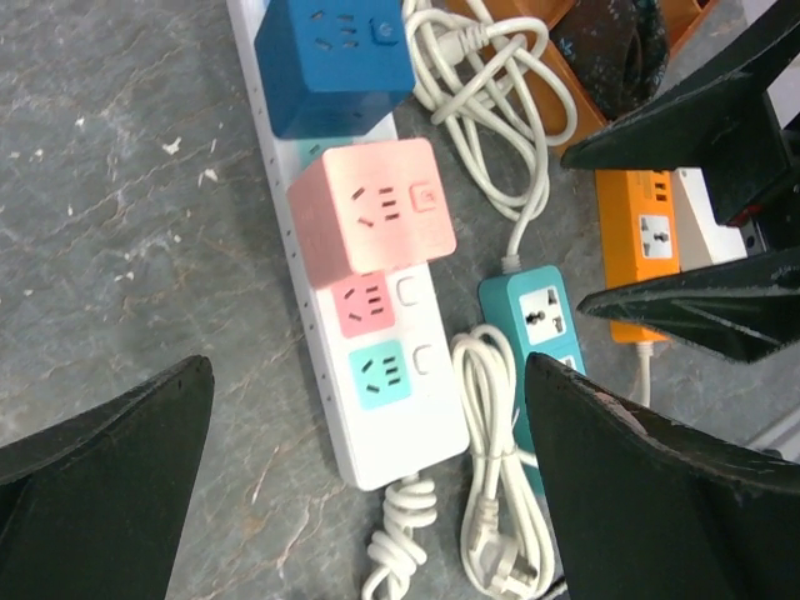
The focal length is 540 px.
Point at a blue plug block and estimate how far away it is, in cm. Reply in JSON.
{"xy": [330, 43], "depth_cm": 24.7}
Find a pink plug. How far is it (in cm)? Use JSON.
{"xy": [366, 199], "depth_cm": 24.7}
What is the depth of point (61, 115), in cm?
27.7
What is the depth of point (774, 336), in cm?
22.7
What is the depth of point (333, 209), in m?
0.24
